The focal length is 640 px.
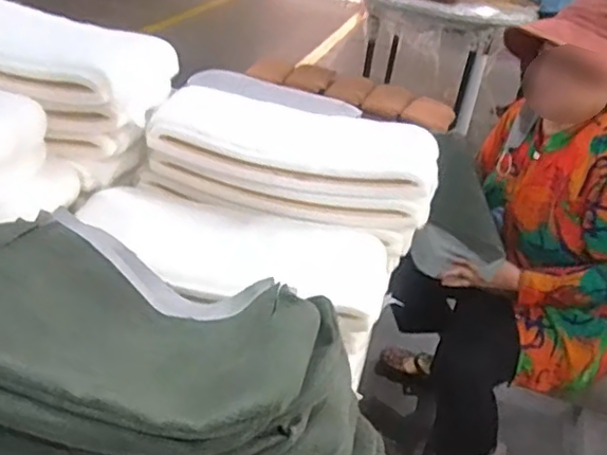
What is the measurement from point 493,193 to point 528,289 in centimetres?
27.0

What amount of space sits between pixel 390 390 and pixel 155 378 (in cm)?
148.3

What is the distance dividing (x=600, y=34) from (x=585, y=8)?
61 mm

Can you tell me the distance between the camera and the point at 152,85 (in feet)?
3.383

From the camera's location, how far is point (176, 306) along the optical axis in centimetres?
79.2

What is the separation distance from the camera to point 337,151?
101.4cm

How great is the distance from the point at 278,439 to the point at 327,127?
63.3cm

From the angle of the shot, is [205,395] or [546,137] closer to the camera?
[205,395]

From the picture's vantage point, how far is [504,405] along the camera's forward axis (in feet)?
6.851

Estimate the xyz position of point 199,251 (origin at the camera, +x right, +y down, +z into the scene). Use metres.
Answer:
(-0.152, 0.035, 0.935)

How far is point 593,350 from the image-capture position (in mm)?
1474

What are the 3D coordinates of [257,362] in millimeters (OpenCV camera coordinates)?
(-44, 129, 612)

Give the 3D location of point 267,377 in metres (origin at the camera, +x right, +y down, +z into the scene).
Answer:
(-0.033, 0.136, 0.585)

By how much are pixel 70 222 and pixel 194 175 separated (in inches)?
10.95

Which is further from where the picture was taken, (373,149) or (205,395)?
(373,149)

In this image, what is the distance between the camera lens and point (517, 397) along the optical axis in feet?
7.059

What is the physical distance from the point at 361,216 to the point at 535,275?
1.833ft

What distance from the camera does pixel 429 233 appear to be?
4.664ft

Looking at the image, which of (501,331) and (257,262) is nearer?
(257,262)

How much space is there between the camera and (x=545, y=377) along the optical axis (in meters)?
1.450

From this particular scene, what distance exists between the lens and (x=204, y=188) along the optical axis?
1052 millimetres

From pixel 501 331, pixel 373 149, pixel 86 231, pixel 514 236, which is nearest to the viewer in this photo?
pixel 86 231

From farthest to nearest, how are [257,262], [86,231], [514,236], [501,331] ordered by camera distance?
[501,331] → [514,236] → [257,262] → [86,231]
